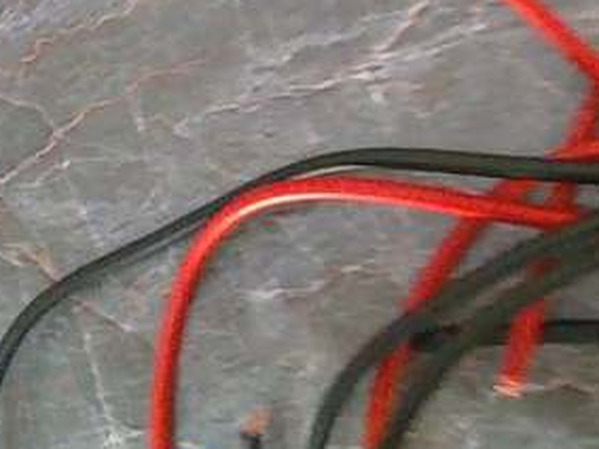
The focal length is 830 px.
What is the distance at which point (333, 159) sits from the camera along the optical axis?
0.127 m

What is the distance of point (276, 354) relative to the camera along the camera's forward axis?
13.5cm

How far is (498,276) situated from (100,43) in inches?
3.13

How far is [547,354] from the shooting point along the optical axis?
11.7cm

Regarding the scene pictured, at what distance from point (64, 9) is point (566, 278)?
9.7cm

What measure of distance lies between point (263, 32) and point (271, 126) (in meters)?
0.015

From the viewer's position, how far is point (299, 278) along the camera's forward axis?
13.3cm

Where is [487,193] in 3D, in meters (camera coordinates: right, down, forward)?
(0.027, -0.004, 0.116)

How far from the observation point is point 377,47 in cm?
12.4

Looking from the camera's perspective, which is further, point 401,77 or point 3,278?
point 3,278

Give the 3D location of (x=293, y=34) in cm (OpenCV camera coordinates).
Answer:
(-0.1, -3.0, 13.0)

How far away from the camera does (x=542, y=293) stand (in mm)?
109

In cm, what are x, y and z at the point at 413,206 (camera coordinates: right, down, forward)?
(1.7, -0.3, 12.0)

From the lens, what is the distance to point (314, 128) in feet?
0.426

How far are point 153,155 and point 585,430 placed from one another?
0.267 feet

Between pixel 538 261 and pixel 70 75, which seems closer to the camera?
pixel 538 261

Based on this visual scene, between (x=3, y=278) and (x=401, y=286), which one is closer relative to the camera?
(x=401, y=286)

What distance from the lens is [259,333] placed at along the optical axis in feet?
0.447

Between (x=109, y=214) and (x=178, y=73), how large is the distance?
1.08 inches

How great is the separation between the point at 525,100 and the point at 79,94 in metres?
0.077

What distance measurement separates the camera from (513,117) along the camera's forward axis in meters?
0.116
